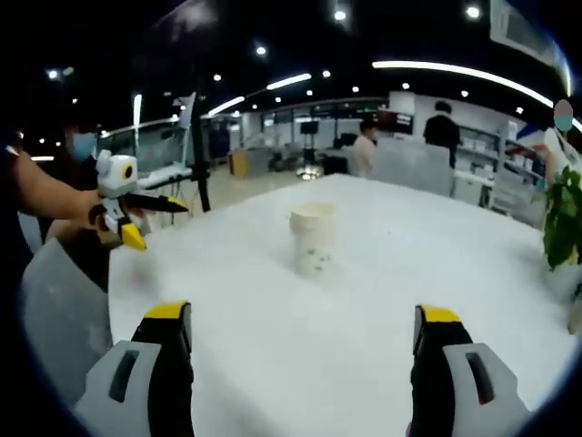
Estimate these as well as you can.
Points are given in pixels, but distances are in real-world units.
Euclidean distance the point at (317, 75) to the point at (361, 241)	16 ft
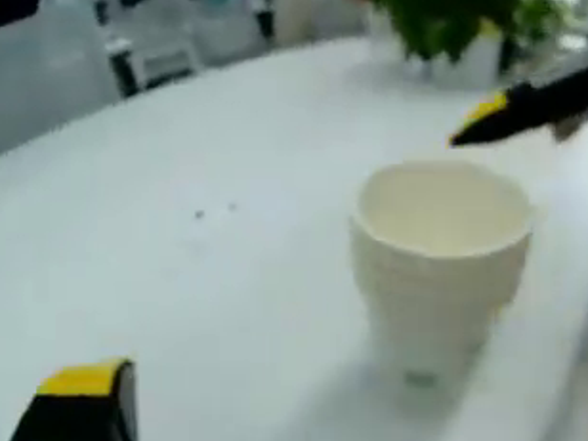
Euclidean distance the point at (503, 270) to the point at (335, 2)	5 ft
